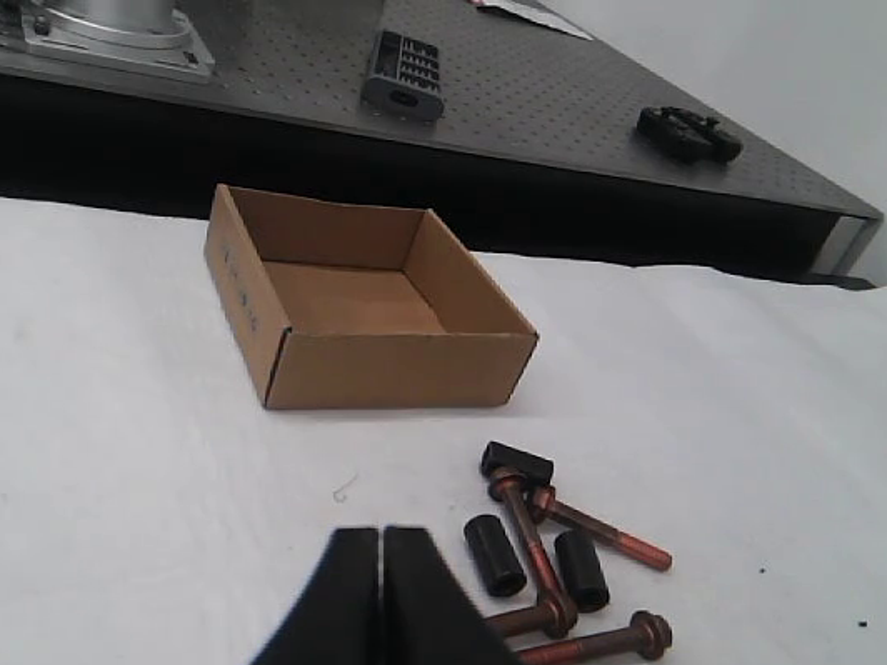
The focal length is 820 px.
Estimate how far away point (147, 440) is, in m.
0.362
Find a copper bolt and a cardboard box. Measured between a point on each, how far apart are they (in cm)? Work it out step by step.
Copper bolt: at (546, 507), depth ≈ 39.0 cm
Cardboard box: at (360, 307), depth ≈ 50.6 cm
Gap in the image plane ≈ 13.6 cm
Depth gap = 50.6 − 39.0 = 11.6 cm
Distance = √(gap in the image plane² + depth gap²) = √(13.6² + 11.6²) = 17.9 cm
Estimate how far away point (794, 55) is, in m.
0.960
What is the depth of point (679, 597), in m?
0.381
